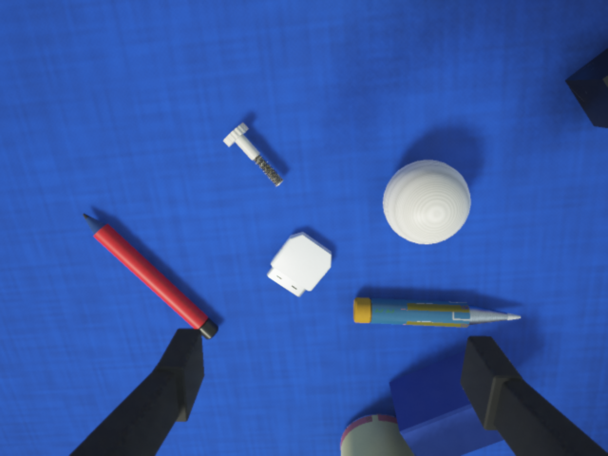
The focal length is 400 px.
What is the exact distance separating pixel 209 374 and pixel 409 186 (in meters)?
0.19

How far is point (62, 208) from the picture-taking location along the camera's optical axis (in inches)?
9.52

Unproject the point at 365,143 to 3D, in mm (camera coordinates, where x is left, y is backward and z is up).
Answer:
(-33, -221, 46)

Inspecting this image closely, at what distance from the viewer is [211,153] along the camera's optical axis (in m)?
0.23

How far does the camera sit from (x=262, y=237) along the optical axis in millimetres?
242

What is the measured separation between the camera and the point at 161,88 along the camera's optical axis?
0.710ft

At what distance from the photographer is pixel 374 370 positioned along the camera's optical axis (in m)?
0.27

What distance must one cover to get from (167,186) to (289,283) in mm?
91

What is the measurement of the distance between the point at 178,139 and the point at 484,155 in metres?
0.17

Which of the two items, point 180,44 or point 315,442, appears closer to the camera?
point 180,44

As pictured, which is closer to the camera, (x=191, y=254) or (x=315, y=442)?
(x=191, y=254)

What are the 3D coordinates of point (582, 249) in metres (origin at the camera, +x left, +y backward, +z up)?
(-0.161, -0.234, -0.012)

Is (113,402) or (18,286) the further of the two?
(113,402)

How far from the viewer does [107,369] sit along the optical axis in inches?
10.99

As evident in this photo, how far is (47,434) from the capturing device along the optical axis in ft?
0.99

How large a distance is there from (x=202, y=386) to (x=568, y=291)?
0.796ft

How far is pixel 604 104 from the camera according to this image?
18.9cm
